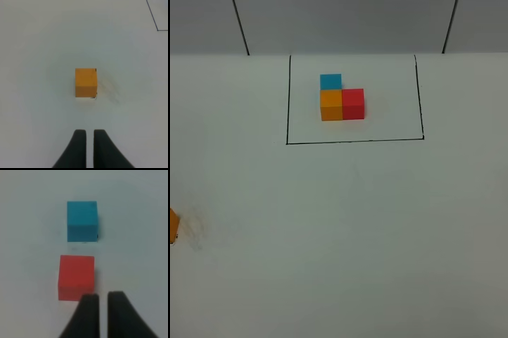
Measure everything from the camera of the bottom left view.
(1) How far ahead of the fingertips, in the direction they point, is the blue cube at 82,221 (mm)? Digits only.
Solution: 287
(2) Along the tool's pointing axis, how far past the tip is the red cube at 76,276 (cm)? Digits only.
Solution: 21.5
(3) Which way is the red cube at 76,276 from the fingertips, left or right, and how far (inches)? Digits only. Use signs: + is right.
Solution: -0.6
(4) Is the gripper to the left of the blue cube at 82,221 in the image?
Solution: no
